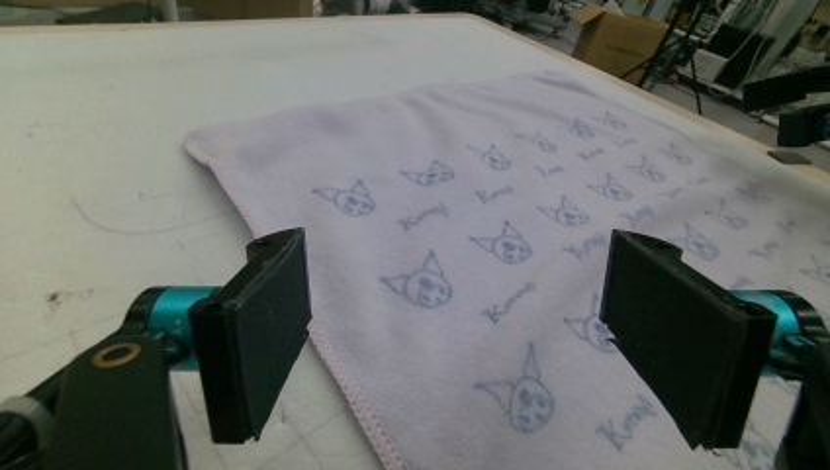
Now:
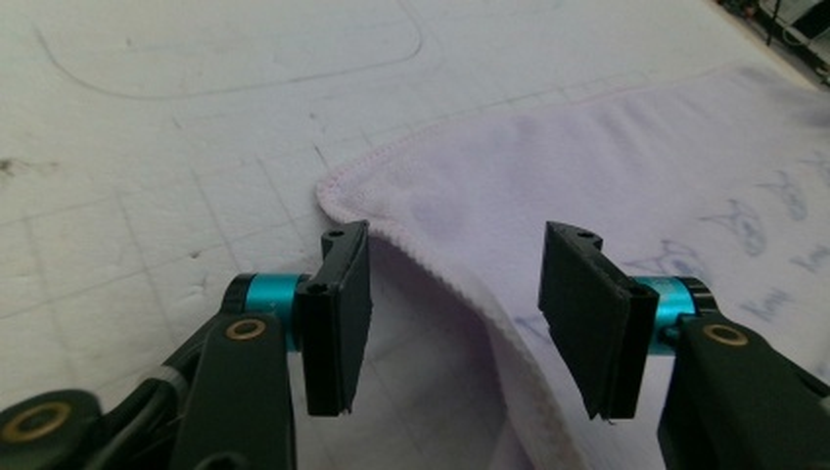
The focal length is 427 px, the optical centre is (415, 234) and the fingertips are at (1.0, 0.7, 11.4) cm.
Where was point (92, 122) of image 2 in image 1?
[117, 255]
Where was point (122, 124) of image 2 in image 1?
[139, 253]
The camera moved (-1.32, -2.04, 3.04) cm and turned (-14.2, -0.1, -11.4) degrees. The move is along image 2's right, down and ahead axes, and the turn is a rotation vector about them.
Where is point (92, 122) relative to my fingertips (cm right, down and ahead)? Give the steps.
In image 1: (117, 255)
Lens distortion: small
With the camera's turn undone = (117, 255) rotated by (14.2, 0.1, 11.4) degrees = (120, 87)
Parallax in y = 87 - 122 = -35 px
Pixels from centre = 87 - 234 = -147 px
Depth = (focal length × move down - pixels from centre × move ahead) / parallax = (427 × (-2.04) - (-147) × 3.04) / (-35) = (-871.08 - (-446.88)) / (-35) = -424.2 / (-35) = 12.1 cm
Right of the camera = (x - centre x) × depth / focal length = (92 - 415) × 12.1 / 427 = -9.2 cm
Down from the camera = (y - centre y) × depth / focal length = (122 - 234) × 12.1 / 427 = -3.2 cm
Offset = (right, down, depth) - fingertips = (-9.2, -3.2, 12.1) - (1.0, 0.7, 11.4) = (-10.2, -3.9, 0.7) cm
Would closing now pinch that exact spot? no
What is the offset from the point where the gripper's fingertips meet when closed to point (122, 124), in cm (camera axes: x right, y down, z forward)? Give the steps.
In image 1: (139, 253)
Lens distortion: small
With the camera's turn undone = (139, 253) rotated by (14.2, 0.1, 11.4) degrees = (143, 89)
Parallax in y = 89 - 124 = -35 px
Pixels from centre = 89 - 234 = -145 px
Depth = (focal length × move down - pixels from centre × move ahead) / parallax = (427 × (-2.04) - (-145) × 3.04) / (-35) = (-871.08 - (-440.8)) / (-35) = -430.28 / (-35) = 12.3 cm
Right of the camera ≈ -8.6 cm
Down from the camera ≈ -3.2 cm
Offset = (right, down, depth) - fingertips = (-8.6, -3.2, 12.3) - (1.0, 0.7, 11.4) = (-9.6, -3.9, 0.9) cm
Would closing now pinch that exact spot? no
